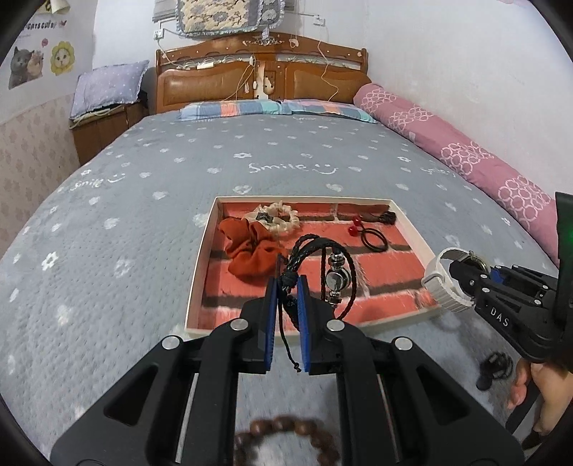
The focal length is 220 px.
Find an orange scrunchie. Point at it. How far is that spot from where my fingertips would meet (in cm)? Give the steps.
Where the fingertips would meet: at (286, 286), depth: about 13.1 cm
Orange scrunchie: at (253, 250), depth: about 26.7 cm
Ahead = object depth - fingertip depth = 26.7 - 13.1 = 13.6 cm
Right of the fingertips: about -4.0 cm
Down from the fingertips: about -0.8 cm
Straight-line distance = sqrt(ahead^2 + right^2 + down^2) = sqrt(13.6^2 + (-4.0)^2 + (-0.8)^2) = 14.2 cm
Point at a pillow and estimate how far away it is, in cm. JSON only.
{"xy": [301, 105], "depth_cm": 128.6}
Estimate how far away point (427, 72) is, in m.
0.923
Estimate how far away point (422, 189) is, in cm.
53.2
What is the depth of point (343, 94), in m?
1.507
